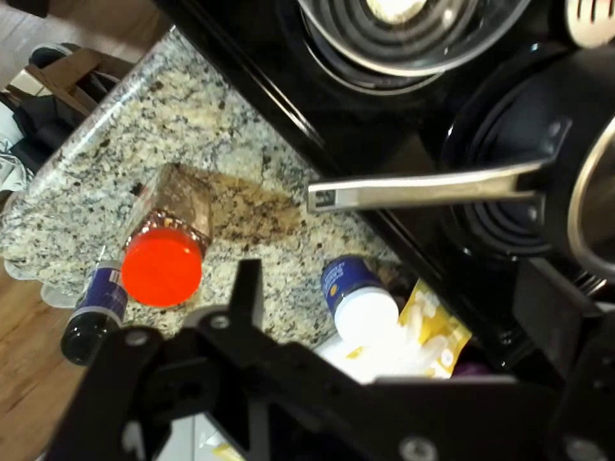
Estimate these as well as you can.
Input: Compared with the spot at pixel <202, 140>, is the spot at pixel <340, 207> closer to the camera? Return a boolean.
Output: True
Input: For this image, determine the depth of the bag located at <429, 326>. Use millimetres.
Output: Around 551mm
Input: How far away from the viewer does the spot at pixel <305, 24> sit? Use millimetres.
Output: Around 366mm
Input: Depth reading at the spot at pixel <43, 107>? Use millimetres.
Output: Around 745mm
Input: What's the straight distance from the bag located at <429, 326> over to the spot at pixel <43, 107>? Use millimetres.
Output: Around 670mm
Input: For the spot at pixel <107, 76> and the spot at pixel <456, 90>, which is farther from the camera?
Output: The spot at pixel <107, 76>
